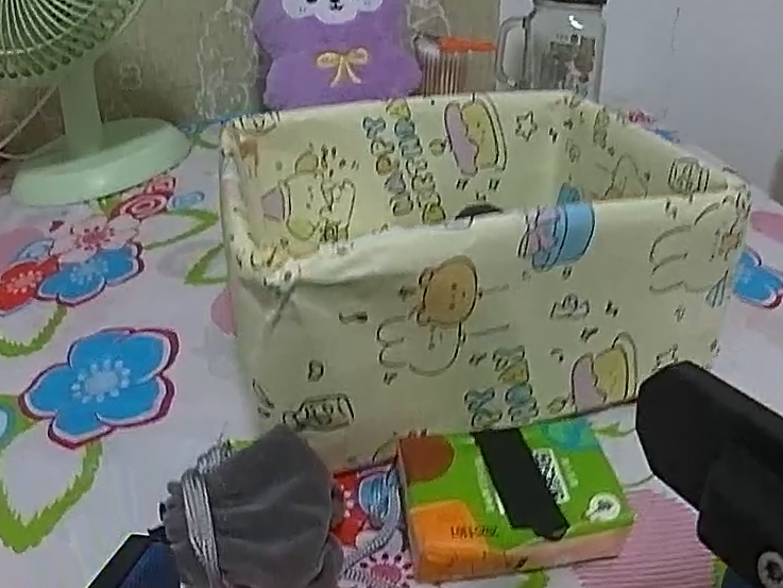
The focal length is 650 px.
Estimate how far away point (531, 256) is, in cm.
21.0
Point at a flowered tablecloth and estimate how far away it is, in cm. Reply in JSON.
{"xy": [16, 378], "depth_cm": 28.8}
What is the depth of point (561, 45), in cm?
54.5
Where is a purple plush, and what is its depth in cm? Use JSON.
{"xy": [340, 27], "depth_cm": 51.2}
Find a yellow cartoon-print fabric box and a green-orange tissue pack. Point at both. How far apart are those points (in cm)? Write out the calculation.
Yellow cartoon-print fabric box: at (482, 290), depth ~ 20.9 cm
Green-orange tissue pack: at (509, 499), depth ~ 21.1 cm
Offset in the image plane ~ 6.9 cm
Depth offset = 21.1 - 20.9 = 0.2 cm
Straight-line distance = sqrt(offset in the image plane**2 + depth offset**2) = sqrt(6.9**2 + 0.2**2) = 6.9 cm
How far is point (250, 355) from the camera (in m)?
0.202
